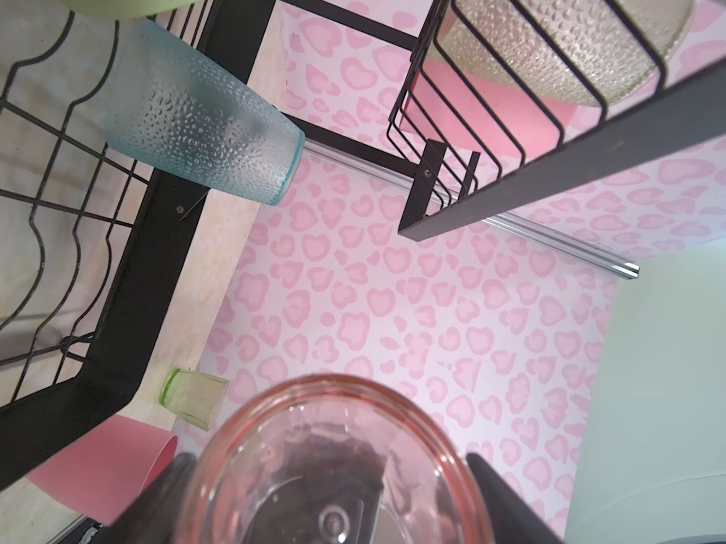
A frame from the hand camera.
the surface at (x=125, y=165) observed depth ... 244 millimeters
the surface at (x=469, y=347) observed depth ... 895 millimeters
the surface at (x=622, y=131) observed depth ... 89 millimeters
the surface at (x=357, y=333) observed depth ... 847 millimeters
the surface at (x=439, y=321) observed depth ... 890 millimeters
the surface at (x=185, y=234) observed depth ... 278 millimeters
